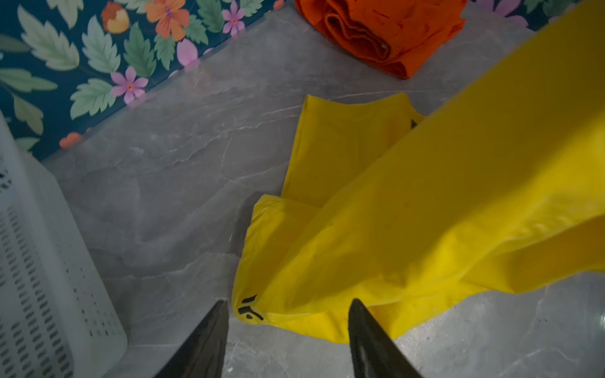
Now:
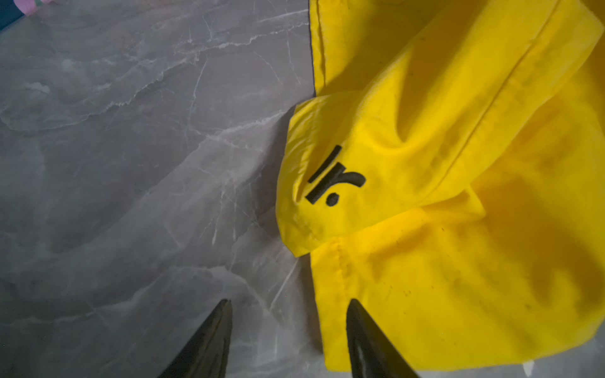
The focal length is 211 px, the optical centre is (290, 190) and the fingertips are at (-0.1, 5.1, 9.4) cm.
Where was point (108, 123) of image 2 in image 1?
[175, 171]
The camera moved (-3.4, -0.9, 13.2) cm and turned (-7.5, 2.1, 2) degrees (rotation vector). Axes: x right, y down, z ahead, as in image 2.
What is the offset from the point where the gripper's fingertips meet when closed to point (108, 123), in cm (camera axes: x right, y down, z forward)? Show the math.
Match in image 1: (175, 171)
Lens distortion: small
With the camera's turn undone = (175, 171) rotated by (7.5, -2.1, -2) degrees = (161, 146)
Shift in x = 161 - 108 = 53 px
Pixels from centre = 161 - 290 = -129 px
Depth = (focal length * move right - pixels from centre * move ahead) / shift = (211 * (-3.4) - (-129) * 13.2) / 53 = (-717.4 - (-1702.8)) / 53 = 985.4 / 53 = 18.6 cm
Right of the camera: about -16.0 cm
Down from the camera: about -5.5 cm
From the fingertips = (right, down, depth) - fingertips = (-16.0, -5.5, 18.6) - (-0.1, 5.1, 9.4) = (-15.9, -10.6, 9.2) cm
If I closed now, would that point be between the fingertips? no
